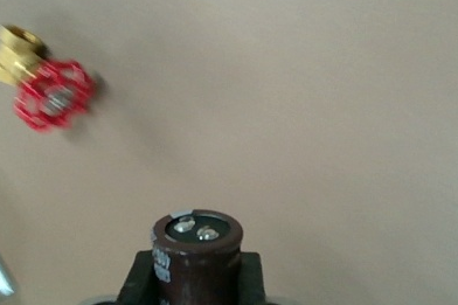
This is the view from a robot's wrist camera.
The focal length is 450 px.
> the red valve, width
4.8 centimetres
> How far is the red valve from me, looking through this camera?
27.8 centimetres
